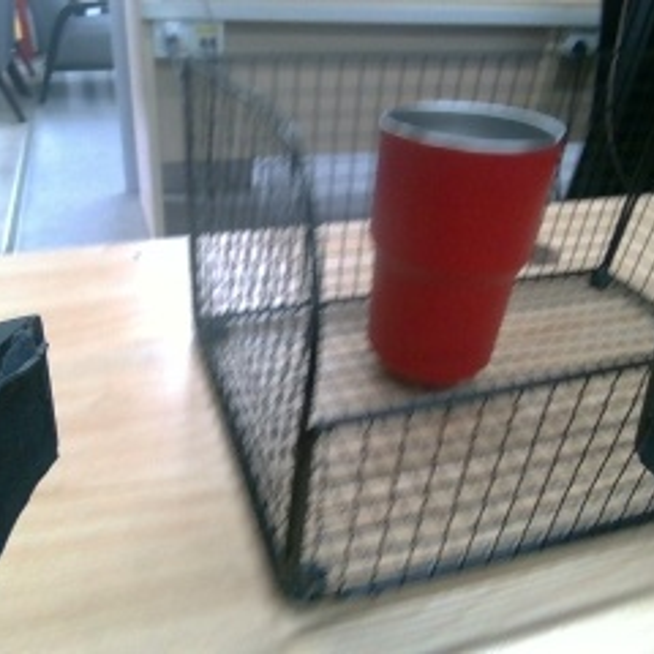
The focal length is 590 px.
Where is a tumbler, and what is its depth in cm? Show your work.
Location: (459, 238)
Edge pixels: (375, 237), (529, 252)
Size in pixels = sqrt((529 - 375)^2 + (252 - 237)^2) = 155 px
True size: about 7.4 cm
Distance = focal length * true size / size in pixels = 590 * 7.4 / 155 = 28.2 cm
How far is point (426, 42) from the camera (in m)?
1.612
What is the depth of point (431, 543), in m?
0.249
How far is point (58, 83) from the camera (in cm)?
350.6
